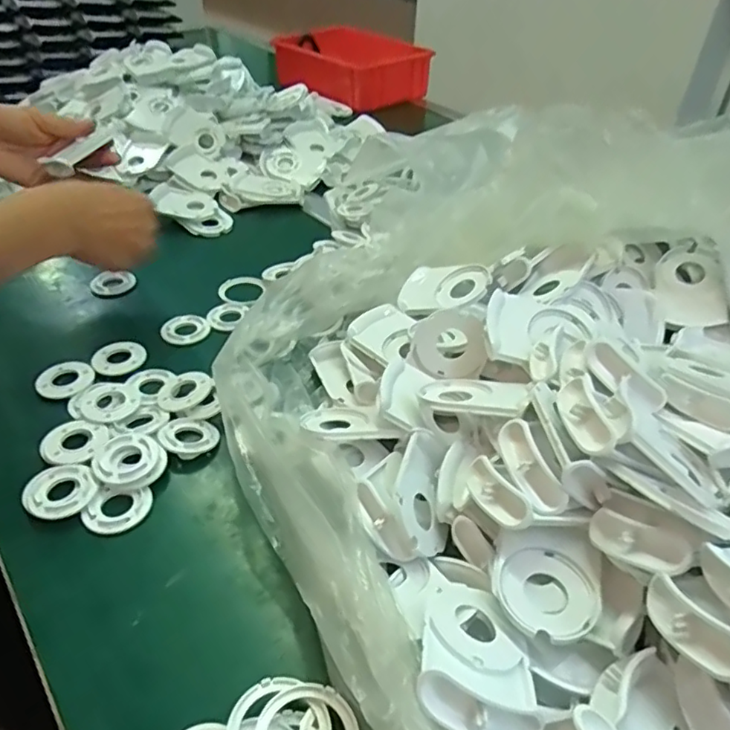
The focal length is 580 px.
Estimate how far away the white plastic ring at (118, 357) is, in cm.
51.6
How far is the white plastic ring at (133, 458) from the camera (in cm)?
41.4
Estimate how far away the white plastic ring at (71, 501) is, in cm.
39.7
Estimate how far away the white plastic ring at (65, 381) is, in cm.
48.8
